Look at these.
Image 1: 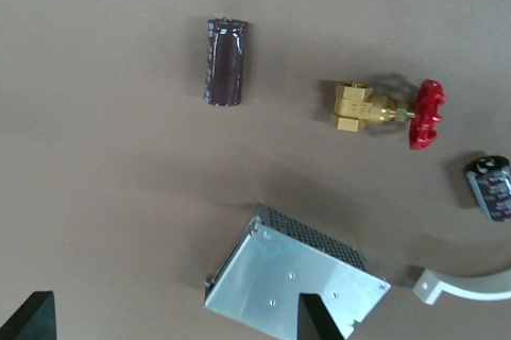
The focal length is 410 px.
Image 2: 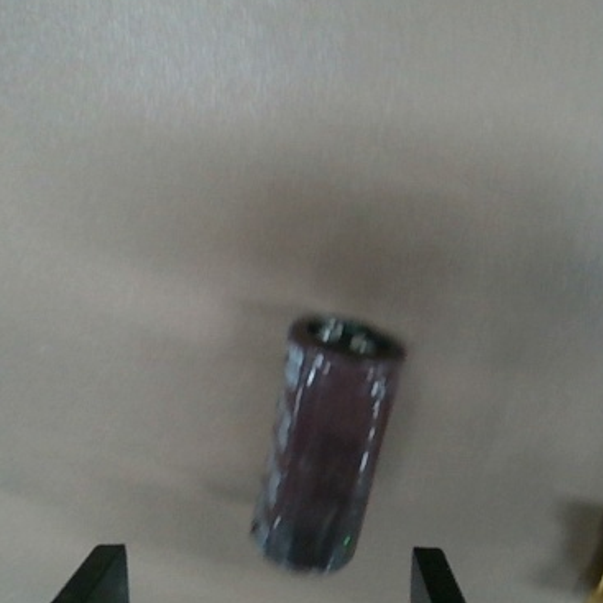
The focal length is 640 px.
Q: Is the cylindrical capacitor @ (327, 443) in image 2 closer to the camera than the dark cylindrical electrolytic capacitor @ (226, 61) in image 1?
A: Yep.
